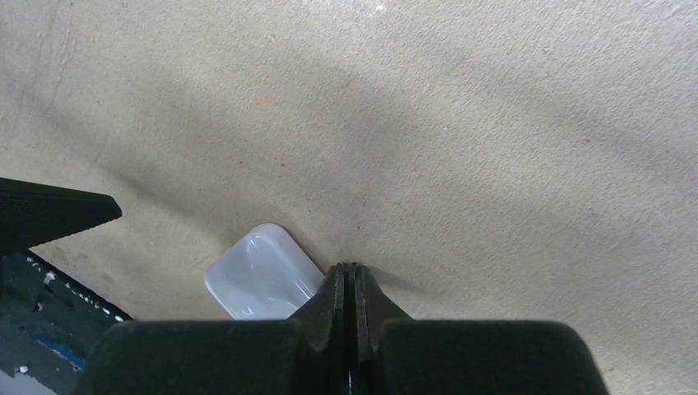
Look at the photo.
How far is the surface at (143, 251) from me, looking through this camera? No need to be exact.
0.19 m.
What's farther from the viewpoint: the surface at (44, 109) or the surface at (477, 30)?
The surface at (44, 109).
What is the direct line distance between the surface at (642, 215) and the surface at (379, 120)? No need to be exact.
0.09 m.
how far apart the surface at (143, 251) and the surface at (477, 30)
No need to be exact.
0.19 m.
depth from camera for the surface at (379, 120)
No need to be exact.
0.13 m.
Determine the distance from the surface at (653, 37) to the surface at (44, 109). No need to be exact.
0.25 m.
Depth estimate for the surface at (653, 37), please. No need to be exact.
0.10 m.
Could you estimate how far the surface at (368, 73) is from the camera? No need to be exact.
0.12 m.
